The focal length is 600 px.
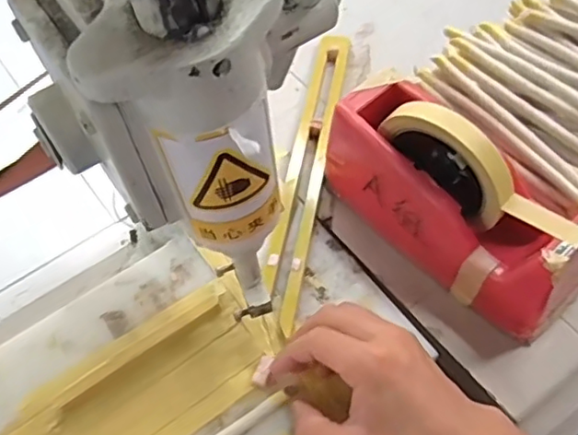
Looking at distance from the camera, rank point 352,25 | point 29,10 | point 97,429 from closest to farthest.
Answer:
point 29,10 < point 97,429 < point 352,25

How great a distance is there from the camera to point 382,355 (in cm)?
36.3

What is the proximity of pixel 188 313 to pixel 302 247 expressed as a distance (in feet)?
0.328

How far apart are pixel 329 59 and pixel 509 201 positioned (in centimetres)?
25.9

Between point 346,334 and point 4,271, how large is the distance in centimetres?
35.2

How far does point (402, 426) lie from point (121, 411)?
0.193 metres

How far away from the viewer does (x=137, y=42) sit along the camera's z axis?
8.70 inches

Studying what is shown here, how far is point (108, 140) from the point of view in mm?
247

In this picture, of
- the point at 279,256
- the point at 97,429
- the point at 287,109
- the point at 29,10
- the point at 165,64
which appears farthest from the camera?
the point at 287,109

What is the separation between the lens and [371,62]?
581 millimetres

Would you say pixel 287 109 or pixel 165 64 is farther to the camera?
pixel 287 109

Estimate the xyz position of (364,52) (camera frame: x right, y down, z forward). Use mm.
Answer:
(73, -161, 590)

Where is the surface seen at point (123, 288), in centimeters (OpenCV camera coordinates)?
(-12.8, 5.5, 47.0)

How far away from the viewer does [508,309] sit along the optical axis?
0.407 meters

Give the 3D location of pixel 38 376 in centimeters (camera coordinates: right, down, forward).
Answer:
(-18.0, 11.4, 43.3)

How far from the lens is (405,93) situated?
43.5cm

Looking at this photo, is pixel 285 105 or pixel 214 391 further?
pixel 285 105

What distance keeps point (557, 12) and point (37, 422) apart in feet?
1.663

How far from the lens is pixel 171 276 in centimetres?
47.2

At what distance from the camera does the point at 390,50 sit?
579 mm

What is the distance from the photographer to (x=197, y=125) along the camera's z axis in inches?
9.48

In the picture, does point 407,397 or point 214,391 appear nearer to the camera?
point 407,397

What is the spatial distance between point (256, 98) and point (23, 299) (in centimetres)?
39.2
